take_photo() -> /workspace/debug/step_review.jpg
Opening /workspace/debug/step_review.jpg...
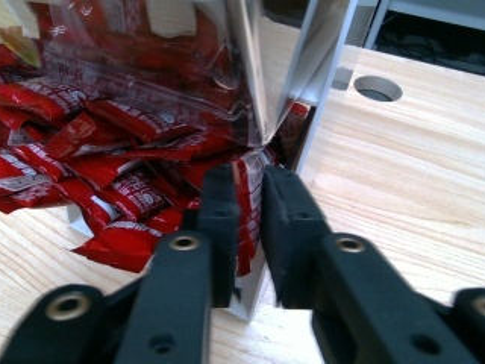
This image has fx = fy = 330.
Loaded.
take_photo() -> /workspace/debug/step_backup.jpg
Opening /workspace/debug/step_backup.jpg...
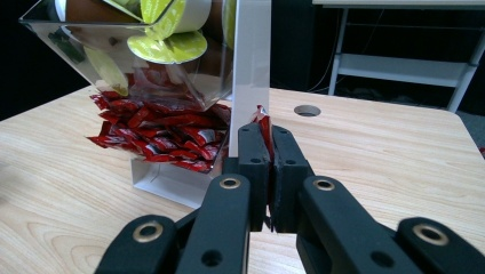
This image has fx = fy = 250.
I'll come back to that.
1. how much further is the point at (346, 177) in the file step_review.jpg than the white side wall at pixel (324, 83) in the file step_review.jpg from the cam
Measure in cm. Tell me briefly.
My estimate is 16.0 centimetres.
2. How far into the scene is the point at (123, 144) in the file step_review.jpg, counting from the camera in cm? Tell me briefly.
Around 12.1 centimetres.
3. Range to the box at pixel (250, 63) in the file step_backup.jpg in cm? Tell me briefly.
It's roughly 23.8 centimetres from the lens.
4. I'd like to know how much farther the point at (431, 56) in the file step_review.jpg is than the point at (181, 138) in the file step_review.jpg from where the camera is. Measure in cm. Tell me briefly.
It's 163.6 centimetres deeper.
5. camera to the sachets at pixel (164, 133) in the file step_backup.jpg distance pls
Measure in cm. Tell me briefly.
About 23.2 centimetres from the camera.
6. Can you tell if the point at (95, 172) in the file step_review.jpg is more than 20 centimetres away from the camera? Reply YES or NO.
NO
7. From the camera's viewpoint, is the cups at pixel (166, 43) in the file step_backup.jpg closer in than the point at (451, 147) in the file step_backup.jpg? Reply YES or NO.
YES
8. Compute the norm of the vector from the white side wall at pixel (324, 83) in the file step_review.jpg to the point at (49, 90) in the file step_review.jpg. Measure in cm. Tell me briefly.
Roughly 8.8 centimetres in a straight line.
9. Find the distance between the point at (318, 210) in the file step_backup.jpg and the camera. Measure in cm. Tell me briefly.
It's roughly 6.3 centimetres from the lens.
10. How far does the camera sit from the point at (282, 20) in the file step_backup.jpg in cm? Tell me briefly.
152.5 centimetres.
